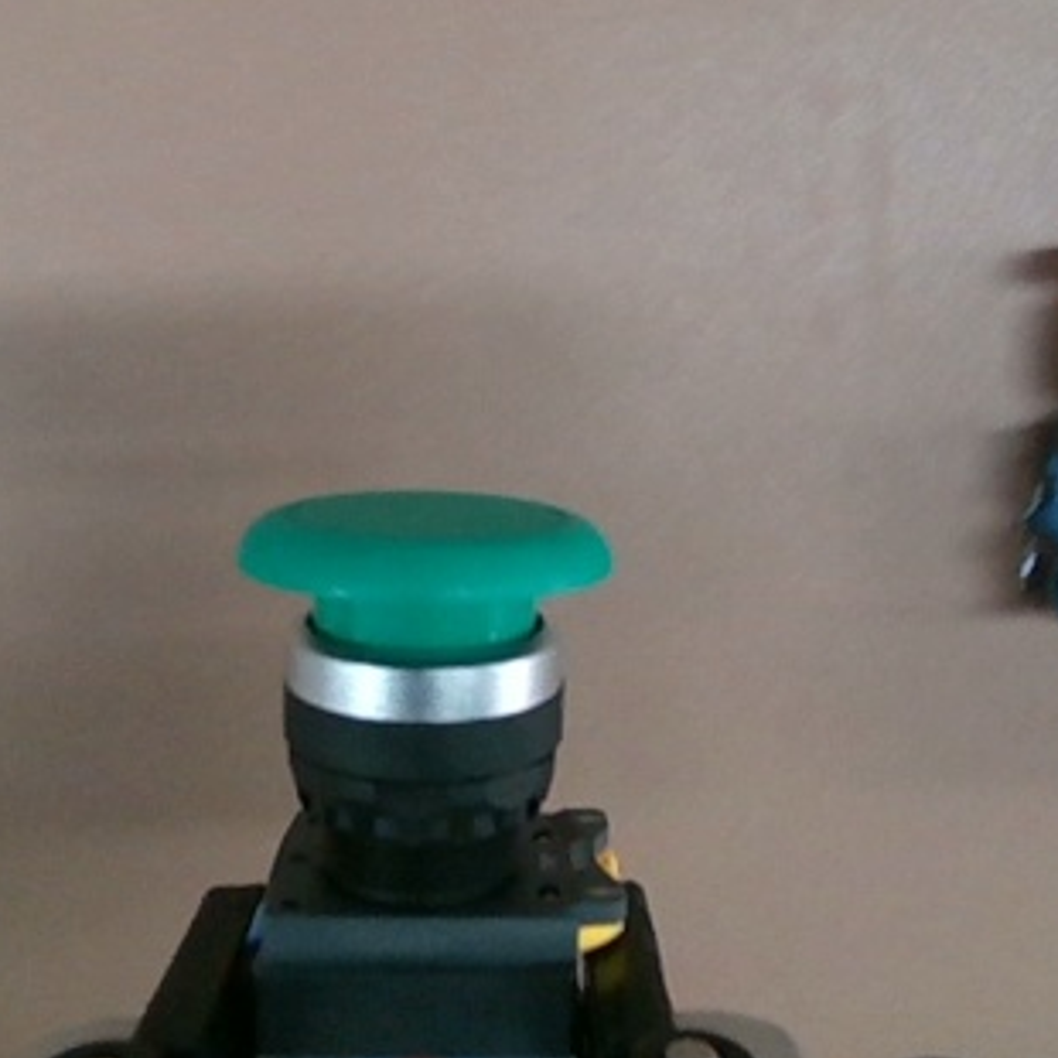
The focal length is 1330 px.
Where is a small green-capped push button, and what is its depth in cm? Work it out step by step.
Position in the image: (421, 578)
Endpoints: (254, 578), (602, 578)
Size in the image = 602 − 254 = 348 px
Actual size ≈ 3.5 cm
Depth = focal length × actual size / size in the image = 1330 × 3.5 / 348 = 13.4 cm
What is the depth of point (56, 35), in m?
0.269
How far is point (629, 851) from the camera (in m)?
0.296
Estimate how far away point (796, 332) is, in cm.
27.8
